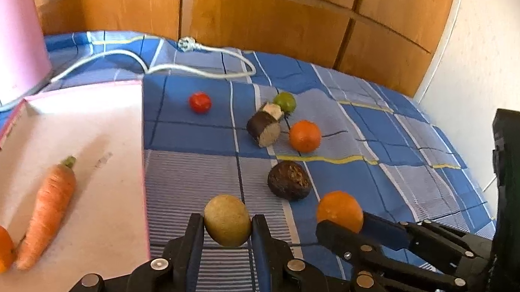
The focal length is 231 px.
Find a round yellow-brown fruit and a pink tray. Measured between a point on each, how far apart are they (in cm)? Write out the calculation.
Round yellow-brown fruit: pixel (227, 220), depth ≈ 11.2 cm
Pink tray: pixel (109, 120), depth ≈ 25.1 cm
Offset in the image plane ≈ 16.3 cm
Depth offset = 25.1 − 11.2 = 13.9 cm
Total distance = √(offset in the image plane² + depth offset²) = √(16.3² + 13.9²) = 21.4 cm
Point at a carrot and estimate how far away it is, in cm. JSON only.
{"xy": [47, 212], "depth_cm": 13.6}
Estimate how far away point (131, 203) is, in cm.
18.2
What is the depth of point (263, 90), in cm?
34.4
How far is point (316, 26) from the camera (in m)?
0.437
